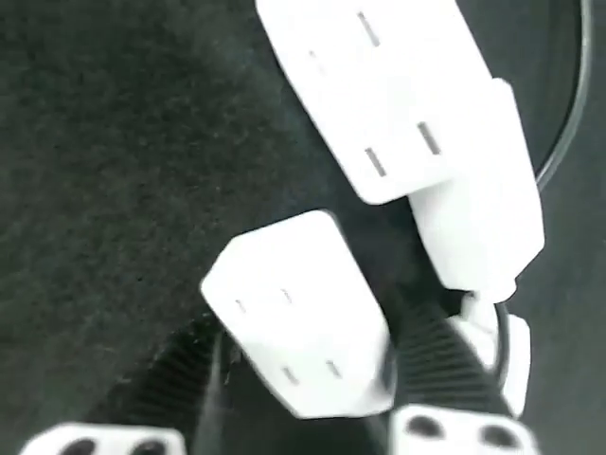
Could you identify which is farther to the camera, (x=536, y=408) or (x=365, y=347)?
(x=536, y=408)

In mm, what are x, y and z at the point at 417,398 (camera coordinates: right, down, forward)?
(23, 34, 84)

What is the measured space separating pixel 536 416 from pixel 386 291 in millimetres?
97

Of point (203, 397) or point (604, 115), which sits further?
point (604, 115)

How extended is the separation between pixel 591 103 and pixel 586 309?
7.3 cm

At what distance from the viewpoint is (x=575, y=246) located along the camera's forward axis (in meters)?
0.141

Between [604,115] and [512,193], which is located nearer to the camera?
[512,193]

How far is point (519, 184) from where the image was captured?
0.102 meters

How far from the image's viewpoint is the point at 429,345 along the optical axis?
0.318 feet

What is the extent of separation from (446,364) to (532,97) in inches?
2.99

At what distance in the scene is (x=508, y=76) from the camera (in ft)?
0.368

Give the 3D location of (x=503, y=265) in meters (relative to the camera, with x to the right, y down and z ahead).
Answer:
(0.051, 0.011, 0.108)

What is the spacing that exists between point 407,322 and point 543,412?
0.109m

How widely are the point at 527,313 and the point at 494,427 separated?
83 mm

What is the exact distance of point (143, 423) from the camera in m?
0.079

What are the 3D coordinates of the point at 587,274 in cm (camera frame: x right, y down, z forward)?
(9.8, 1.8, 14.7)

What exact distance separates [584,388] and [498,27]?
145 mm

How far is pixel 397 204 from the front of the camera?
0.120 metres

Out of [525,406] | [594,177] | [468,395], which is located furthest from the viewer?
[525,406]

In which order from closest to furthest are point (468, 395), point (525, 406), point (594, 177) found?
point (468, 395) < point (594, 177) < point (525, 406)

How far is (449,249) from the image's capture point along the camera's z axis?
11.2cm

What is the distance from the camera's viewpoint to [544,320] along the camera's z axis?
0.489 ft

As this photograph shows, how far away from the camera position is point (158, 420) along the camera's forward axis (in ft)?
0.265
